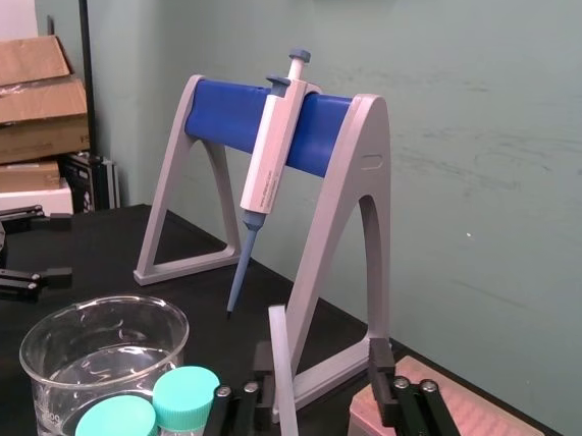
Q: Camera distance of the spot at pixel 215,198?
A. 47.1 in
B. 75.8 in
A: A.
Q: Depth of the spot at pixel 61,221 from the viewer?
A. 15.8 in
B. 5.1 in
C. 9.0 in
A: A.
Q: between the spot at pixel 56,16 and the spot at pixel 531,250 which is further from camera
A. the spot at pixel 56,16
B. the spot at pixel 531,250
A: A.
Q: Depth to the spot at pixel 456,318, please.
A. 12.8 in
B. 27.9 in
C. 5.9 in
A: B.
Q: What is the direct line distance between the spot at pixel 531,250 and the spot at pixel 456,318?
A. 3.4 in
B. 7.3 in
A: B.
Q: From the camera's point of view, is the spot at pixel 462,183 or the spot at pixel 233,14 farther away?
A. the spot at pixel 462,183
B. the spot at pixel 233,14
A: B.
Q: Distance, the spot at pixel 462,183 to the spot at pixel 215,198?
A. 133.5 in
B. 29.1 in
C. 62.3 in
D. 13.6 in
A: B.
